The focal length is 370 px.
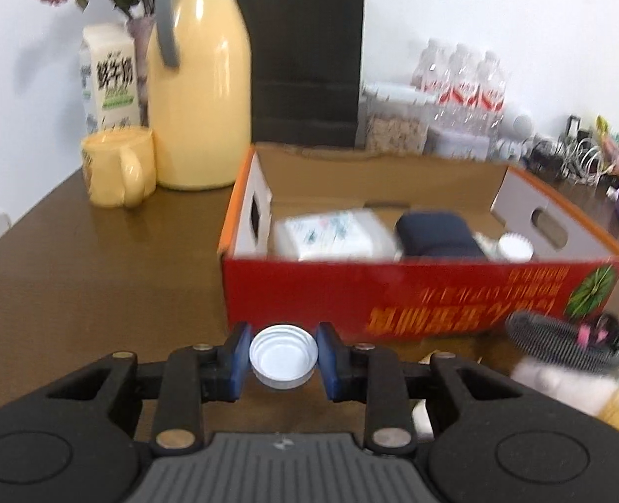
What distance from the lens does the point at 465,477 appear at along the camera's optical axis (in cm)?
4.8

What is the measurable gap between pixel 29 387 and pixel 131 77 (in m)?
0.46

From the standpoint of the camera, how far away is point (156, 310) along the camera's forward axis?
0.854ft

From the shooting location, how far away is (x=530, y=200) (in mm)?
375

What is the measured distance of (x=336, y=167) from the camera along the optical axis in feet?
1.34

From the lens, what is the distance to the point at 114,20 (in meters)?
0.53

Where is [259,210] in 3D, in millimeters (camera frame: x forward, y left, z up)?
(339, 46, 38)

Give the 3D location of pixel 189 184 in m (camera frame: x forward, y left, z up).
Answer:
(0.450, 0.152, 0.085)

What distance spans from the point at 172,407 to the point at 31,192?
0.89m

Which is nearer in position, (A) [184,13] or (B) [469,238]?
(B) [469,238]

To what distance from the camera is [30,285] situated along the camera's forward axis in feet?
0.86

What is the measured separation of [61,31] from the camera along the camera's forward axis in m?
0.52

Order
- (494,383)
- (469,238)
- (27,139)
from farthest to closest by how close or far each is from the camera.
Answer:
1. (27,139)
2. (469,238)
3. (494,383)

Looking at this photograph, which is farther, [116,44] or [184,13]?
[116,44]

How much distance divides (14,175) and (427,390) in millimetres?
939

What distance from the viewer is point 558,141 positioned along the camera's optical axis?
65.5 centimetres

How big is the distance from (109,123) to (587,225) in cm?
61.6
